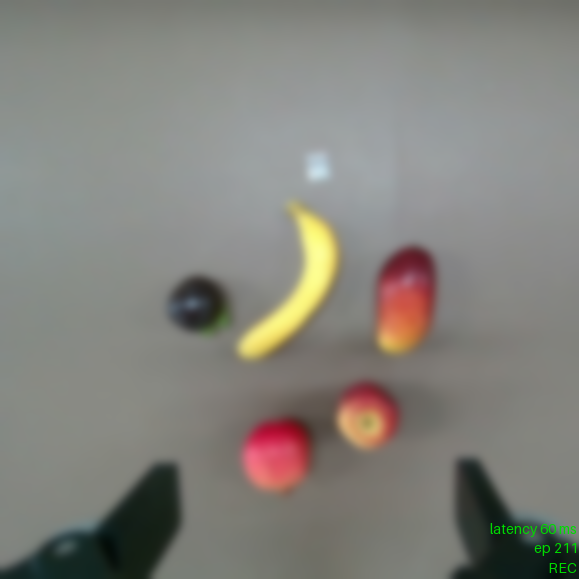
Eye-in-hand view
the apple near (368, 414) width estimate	7.2 cm
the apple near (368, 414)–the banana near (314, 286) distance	15.3 cm
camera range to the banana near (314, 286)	52.3 cm
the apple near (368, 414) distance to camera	51.4 cm
